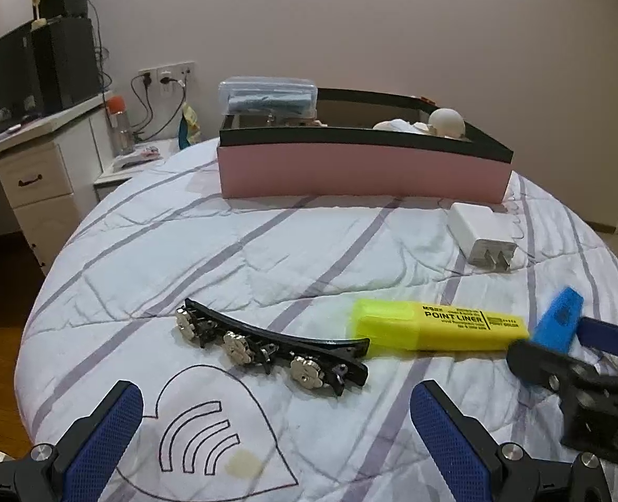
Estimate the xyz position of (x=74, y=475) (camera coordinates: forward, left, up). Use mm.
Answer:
(48, 56, -53)

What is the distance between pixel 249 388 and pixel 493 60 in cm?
181.7

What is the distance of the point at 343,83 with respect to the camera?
4.179 ft

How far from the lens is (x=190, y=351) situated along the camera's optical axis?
133 millimetres

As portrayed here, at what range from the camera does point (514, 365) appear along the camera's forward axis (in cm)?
13.1

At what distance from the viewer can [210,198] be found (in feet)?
0.83

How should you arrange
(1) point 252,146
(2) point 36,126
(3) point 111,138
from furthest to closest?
(3) point 111,138, (2) point 36,126, (1) point 252,146

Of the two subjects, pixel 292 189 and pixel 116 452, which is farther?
pixel 292 189

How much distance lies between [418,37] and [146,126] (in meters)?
1.27

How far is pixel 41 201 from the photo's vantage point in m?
0.80

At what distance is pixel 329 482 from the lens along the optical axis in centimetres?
9.1

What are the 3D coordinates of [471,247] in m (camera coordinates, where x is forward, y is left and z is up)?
(0.206, -0.114, 0.005)

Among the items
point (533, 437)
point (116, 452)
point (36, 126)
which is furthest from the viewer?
point (36, 126)

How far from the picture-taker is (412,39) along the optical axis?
1.17 meters

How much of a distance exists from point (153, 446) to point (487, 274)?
0.22 meters

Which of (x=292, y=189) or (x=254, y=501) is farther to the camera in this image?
(x=292, y=189)

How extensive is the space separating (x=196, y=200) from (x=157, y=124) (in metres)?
1.24

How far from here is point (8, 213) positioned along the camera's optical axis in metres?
1.30

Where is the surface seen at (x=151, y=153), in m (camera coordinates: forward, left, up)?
(1.040, 0.557, 0.372)

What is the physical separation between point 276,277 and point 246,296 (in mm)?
22

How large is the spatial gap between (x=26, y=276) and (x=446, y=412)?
5.854 ft

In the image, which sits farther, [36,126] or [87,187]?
[87,187]

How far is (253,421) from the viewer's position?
109 mm
